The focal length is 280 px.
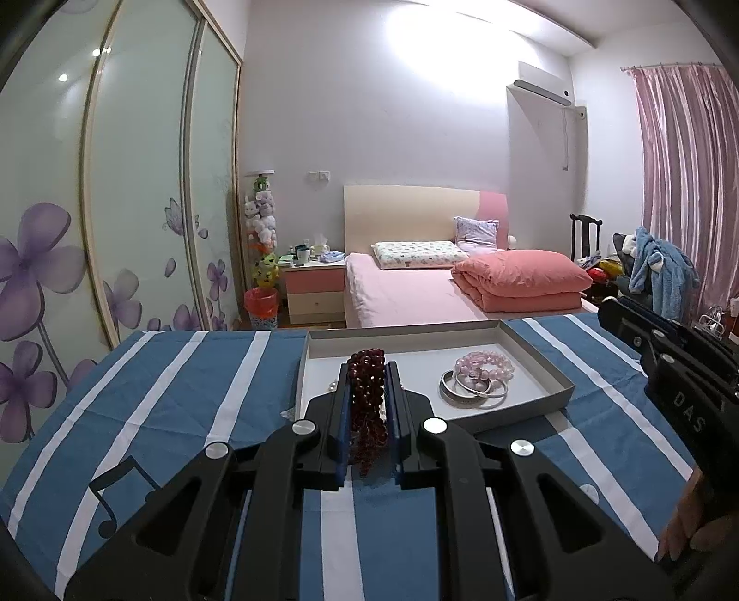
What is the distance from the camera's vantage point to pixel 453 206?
2239mm

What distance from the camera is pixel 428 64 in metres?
1.827

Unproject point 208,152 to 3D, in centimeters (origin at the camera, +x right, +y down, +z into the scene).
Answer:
(-101.5, -93.9, 142.7)

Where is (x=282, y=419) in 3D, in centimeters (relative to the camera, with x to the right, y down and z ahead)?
(-9.6, 13.4, 28.9)

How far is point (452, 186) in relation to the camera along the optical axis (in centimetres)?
225.3

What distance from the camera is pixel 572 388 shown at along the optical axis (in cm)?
26.6

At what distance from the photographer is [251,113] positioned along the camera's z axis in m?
1.817

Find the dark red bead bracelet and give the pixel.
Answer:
(366, 393)

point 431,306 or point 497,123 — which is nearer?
point 431,306

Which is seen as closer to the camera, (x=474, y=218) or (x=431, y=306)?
(x=431, y=306)

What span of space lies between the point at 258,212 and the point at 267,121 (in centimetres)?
79.3

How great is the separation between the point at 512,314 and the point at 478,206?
53.39 inches

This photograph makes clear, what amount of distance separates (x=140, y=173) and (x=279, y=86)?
5.166 ft

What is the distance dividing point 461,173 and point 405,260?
105.6cm

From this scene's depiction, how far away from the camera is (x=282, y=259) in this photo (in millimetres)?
2068

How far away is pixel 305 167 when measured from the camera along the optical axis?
2.055m

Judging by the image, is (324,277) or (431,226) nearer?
(324,277)

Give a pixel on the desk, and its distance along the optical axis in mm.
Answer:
(185, 393), 309 mm

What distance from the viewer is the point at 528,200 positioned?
2.371 m
